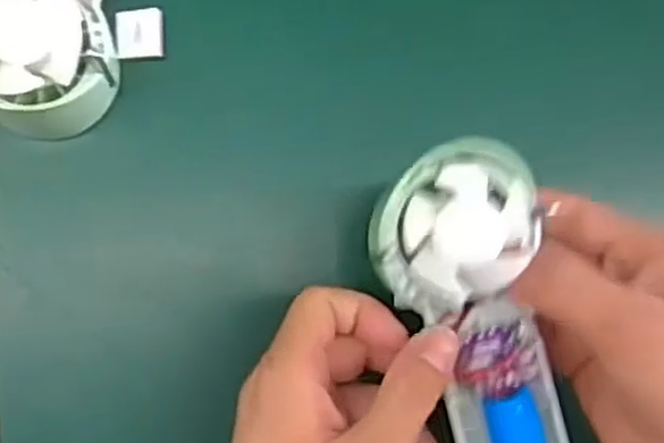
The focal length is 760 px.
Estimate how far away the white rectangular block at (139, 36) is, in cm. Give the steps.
Edges: (139, 8), (139, 59)
Physical span ≈ 2.3 cm
Span in the image = 59 - 8 = 51 px
Distance from the camera = focal length · physical span / span in the image = 760 · 2.3 / 51 = 34.3 cm
